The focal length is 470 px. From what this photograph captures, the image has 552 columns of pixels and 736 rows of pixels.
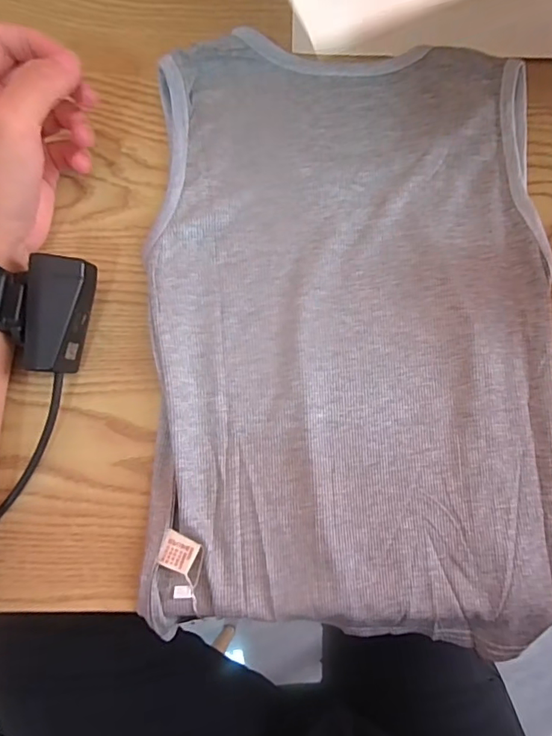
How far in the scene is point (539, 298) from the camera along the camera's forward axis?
0.986 ft

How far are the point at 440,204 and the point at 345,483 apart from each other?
0.205m

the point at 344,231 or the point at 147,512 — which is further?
the point at 344,231

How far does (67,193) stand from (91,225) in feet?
0.093

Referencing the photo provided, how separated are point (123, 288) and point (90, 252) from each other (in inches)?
1.38

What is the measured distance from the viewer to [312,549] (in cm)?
29.0

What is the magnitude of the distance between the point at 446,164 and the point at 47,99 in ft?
0.829

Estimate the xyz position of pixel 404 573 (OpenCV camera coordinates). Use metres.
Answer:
(0.082, 0.130, 0.285)

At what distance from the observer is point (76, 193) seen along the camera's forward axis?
1.143ft

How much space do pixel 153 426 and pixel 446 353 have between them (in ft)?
0.656

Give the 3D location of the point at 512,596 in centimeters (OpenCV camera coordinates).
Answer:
(14.9, 14.3, 27.6)

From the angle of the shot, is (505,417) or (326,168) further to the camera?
(326,168)

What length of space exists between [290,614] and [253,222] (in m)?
0.261

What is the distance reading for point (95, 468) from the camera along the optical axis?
30.8 centimetres

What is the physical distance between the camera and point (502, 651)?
0.942 feet

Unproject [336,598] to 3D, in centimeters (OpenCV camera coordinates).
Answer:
(3.9, 14.4, 28.3)

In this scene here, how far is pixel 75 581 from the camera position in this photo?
0.974ft

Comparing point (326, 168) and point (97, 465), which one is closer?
point (97, 465)

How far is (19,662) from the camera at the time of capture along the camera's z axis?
43.8 cm

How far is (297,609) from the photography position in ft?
0.935

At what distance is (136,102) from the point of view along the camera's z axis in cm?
36.3
